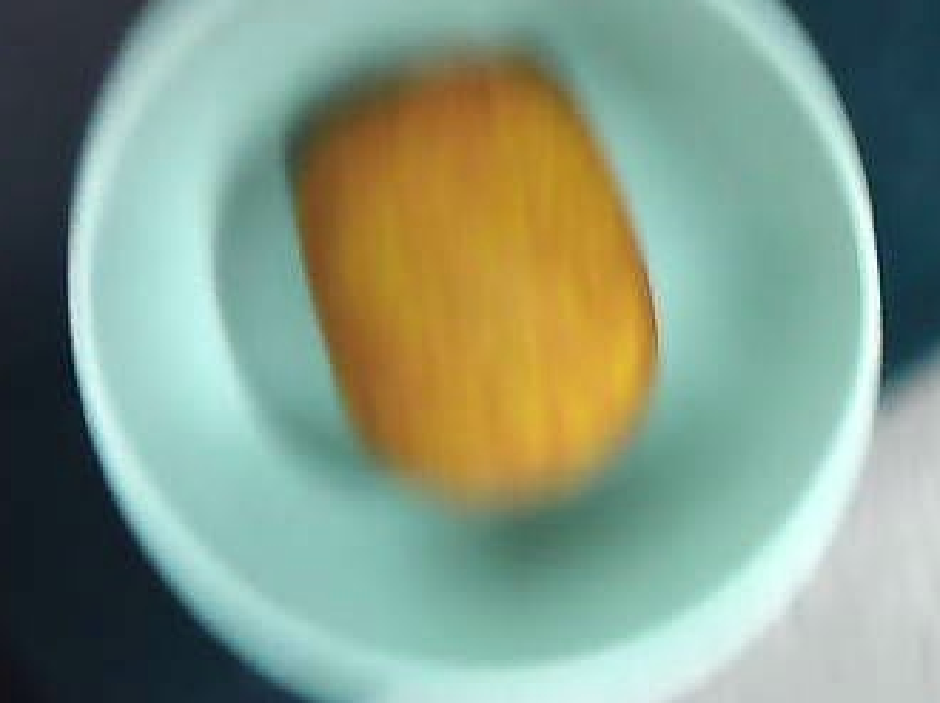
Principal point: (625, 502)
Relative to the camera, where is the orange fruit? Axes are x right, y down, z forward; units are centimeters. (-2.4, -3.6, 20.7)
